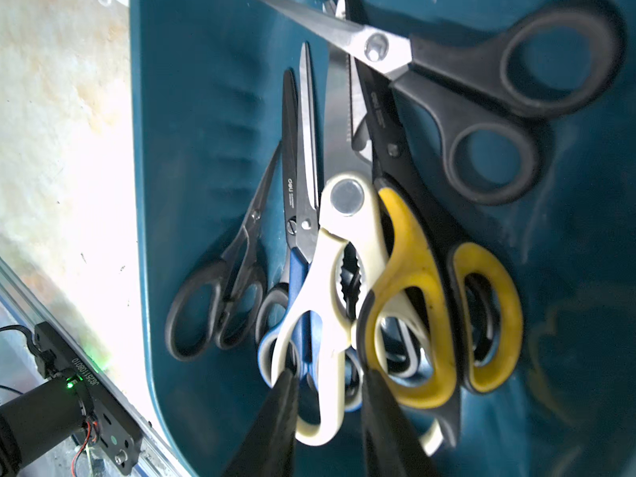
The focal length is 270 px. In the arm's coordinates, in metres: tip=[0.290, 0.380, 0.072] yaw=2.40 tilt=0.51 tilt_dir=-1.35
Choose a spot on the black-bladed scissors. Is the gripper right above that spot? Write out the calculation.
Black-bladed scissors: pixel (231, 275)
Going straight down, the gripper lands at: (340, 346)
Offset right in the image ≈ -0.065 m
Offset up in the image ≈ 0.021 m
Image right, in the arm's axes = (cos(yaw), sin(yaw)) = (cos(2.40), sin(2.40)) = (-0.737, 0.675)
Image up, in the arm's axes = (-sin(yaw), cos(yaw)) = (-0.675, -0.737)
Move = offset right × image right + offset up × image up = -0.065 × (-0.737, 0.675) + 0.021 × (-0.675, -0.737) = (0.034, -0.059) m
Target = tip + move = (0.290, 0.380) + (0.034, -0.059) = (0.324, 0.321) m
Distance to move = √(0.034² + (-0.059)²) = 0.068 m
Lined up (within 0.02 m)? 0.068 ≥ 0.02, so no
